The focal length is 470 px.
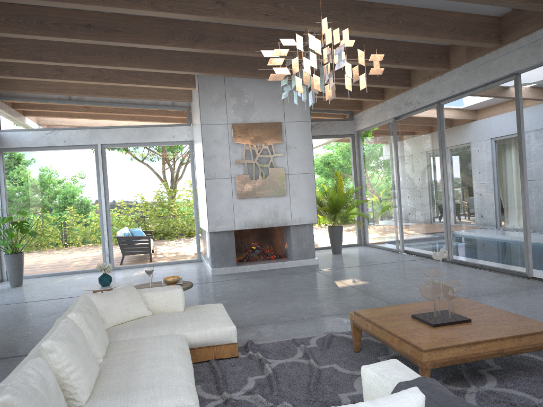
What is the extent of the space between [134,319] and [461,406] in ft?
10.4

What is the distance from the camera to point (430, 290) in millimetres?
3413

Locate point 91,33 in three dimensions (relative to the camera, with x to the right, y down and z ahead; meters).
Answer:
(-2.38, -2.25, 6.22)

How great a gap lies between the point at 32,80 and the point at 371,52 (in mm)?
6489

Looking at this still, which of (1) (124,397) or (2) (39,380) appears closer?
(2) (39,380)

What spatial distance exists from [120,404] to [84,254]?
809cm

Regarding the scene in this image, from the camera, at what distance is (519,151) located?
249 inches

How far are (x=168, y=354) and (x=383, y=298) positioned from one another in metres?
3.29

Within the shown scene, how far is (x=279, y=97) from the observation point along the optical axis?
28.4 feet

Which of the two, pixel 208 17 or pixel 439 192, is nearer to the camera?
pixel 208 17

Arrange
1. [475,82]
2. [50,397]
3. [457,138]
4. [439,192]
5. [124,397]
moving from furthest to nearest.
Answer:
[439,192], [457,138], [475,82], [124,397], [50,397]

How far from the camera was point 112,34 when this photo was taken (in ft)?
20.6

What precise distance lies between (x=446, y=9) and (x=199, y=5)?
10.4ft

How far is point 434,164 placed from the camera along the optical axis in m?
8.34

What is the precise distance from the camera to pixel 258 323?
4968mm

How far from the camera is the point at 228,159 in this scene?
843 cm

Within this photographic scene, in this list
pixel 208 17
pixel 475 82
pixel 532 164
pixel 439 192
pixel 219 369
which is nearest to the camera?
pixel 219 369

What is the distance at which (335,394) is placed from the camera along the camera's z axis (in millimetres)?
3080

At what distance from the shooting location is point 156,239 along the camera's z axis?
10.2 m

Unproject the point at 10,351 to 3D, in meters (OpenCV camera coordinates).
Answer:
(-2.54, 1.44, 4.57)

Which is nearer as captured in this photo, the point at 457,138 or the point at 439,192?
the point at 457,138

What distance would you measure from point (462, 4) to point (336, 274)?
4.25m

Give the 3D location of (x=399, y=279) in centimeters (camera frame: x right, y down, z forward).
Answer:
(187, 110, 685)
